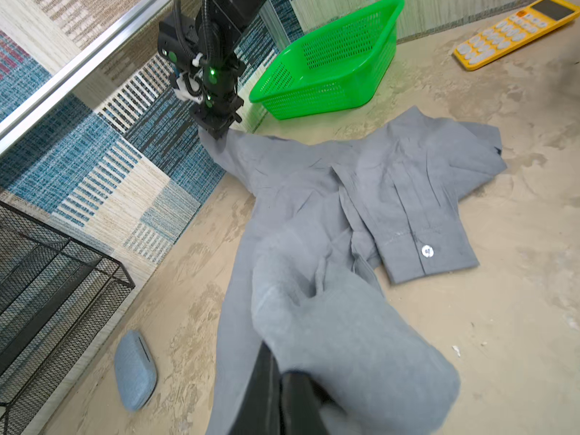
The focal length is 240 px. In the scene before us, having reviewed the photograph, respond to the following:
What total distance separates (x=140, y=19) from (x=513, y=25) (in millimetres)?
694

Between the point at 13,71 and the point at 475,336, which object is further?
the point at 13,71

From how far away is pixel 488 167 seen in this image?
1.020 ft

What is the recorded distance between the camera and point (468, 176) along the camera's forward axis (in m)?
0.311

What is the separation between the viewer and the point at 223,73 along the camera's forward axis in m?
0.378

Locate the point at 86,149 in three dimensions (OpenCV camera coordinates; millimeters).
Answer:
(-452, -141, 513)

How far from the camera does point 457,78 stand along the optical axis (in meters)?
0.445

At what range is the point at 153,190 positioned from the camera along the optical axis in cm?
62.3

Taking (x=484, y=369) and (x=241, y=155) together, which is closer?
(x=484, y=369)

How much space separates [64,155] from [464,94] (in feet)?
2.546

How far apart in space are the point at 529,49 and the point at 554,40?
0.027 meters

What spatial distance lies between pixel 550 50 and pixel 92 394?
990 mm

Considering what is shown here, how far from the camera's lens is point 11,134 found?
0.390 m

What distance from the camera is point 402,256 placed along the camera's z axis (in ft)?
0.998

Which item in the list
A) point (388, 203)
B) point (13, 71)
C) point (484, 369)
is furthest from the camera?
point (13, 71)

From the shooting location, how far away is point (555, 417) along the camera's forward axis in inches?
7.95

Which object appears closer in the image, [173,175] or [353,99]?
[353,99]

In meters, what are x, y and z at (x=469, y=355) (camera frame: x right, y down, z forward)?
(0.169, 0.121, 0.243)

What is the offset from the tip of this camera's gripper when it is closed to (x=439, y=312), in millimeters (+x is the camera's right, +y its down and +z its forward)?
(165, 47, 178)

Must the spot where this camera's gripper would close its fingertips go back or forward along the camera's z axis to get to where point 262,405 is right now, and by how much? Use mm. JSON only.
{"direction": "back", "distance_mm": 33}

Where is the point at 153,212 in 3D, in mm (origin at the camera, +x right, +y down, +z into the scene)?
(-366, -13, 630)

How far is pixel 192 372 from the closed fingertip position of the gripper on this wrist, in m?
0.385

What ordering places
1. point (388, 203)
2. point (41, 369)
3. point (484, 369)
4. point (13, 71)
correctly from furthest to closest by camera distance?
1. point (41, 369)
2. point (13, 71)
3. point (388, 203)
4. point (484, 369)

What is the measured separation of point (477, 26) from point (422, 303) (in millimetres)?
541

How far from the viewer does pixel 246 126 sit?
0.785 m

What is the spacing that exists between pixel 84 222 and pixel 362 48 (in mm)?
798

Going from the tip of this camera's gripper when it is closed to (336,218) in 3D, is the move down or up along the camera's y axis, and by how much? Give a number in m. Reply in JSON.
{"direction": "up", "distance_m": 0.048}
